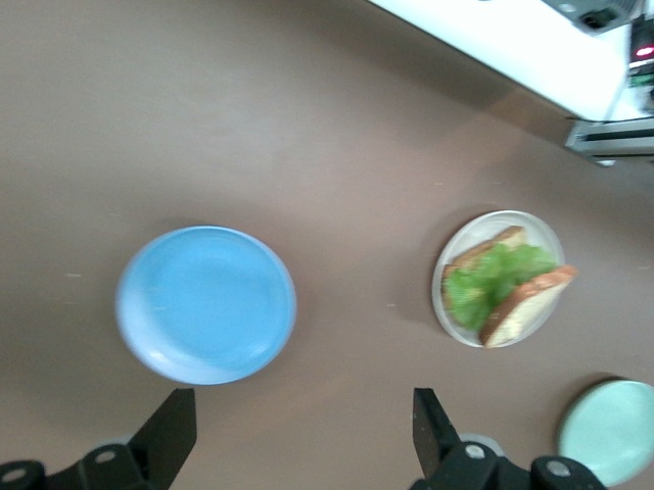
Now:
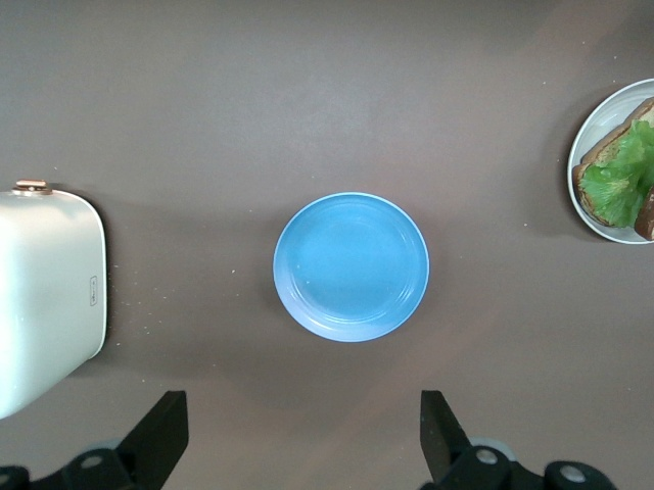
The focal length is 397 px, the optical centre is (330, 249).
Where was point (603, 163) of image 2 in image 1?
[466, 271]
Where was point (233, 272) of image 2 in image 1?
[73, 276]
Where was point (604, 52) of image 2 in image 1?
[490, 175]
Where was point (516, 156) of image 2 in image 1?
[398, 241]
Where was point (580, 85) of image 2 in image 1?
[466, 196]
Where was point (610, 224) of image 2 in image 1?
[460, 324]
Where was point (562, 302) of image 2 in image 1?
[403, 384]
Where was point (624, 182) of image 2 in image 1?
[479, 291]
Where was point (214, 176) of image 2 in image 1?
[81, 164]
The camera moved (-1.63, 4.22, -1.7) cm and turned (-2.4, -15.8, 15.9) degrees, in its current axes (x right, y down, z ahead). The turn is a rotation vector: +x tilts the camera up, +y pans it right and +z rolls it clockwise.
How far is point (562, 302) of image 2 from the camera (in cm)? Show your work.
Same point in image 1: (403, 384)
Lens distortion: small
With the camera's turn undone = (403, 384) rotated by (2.4, 15.8, -15.9) degrees = (559, 336)
Disparity in y = 336 - 302 = 34 px
Pixels from centre = 336 - 249 = 87 px
Depth = (focal length * move down - pixels from centre * move ahead) / disparity = (397 * 4.22 - 87 * (-1.7)) / 34 = (1675.34 - (-147.9)) / 34 = 1823.24 / 34 = 53.6 cm
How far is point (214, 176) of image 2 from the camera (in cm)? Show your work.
Same point in image 1: (81, 164)
Lens distortion: small
With the camera's turn undone = (81, 164) rotated by (2.4, 15.8, -15.9) degrees = (198, 208)
Disparity in y = 208 - 176 = 32 px
Pixels from centre = 208 - 249 = -41 px
Depth = (focal length * move down - pixels from centre * move ahead) / disparity = (397 * 4.22 - (-41) * (-1.7)) / 32 = (1675.34 - 69.7) / 32 = 1605.64 / 32 = 50.2 cm
